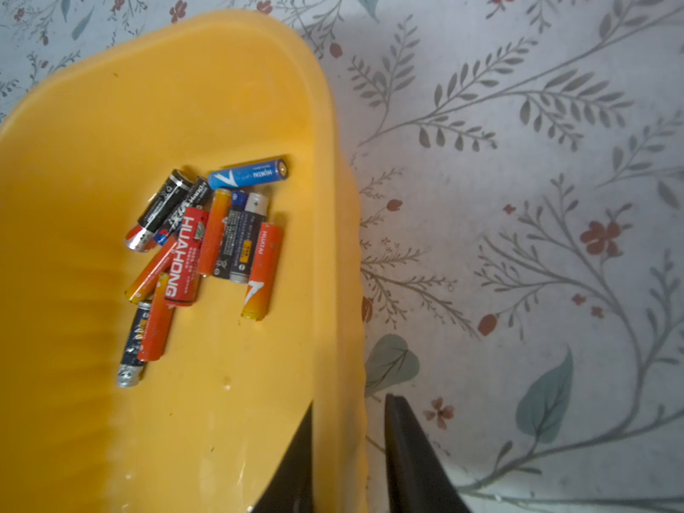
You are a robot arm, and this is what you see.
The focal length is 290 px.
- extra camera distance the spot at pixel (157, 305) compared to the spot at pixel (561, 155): 4 cm
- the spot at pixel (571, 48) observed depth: 12 cm
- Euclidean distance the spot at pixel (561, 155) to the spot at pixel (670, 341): 7 cm
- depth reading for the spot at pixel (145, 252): 17 cm
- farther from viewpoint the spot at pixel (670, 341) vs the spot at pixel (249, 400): the spot at pixel (249, 400)
